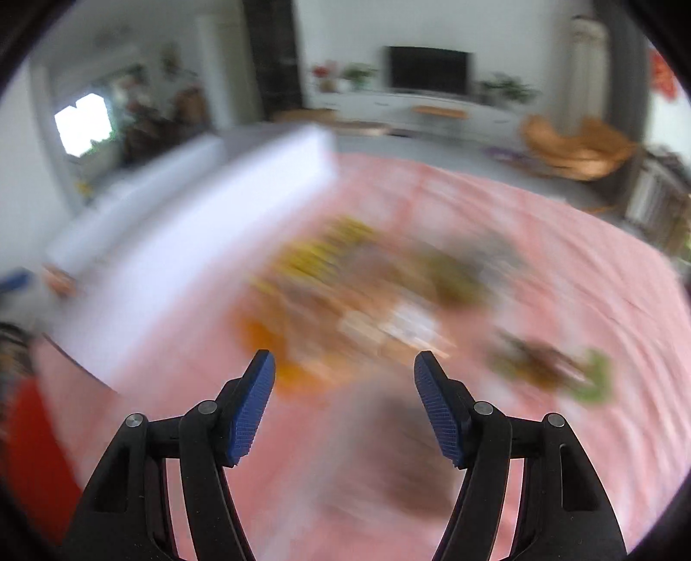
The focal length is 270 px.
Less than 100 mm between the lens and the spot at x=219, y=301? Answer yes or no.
no

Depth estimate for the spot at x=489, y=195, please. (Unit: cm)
about 36.3 cm

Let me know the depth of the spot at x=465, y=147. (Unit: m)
about 1.946 m

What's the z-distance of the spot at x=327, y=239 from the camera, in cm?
about 30.6 cm

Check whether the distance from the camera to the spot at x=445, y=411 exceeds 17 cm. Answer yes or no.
no

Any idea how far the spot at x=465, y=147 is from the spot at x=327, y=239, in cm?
about 229.8 cm

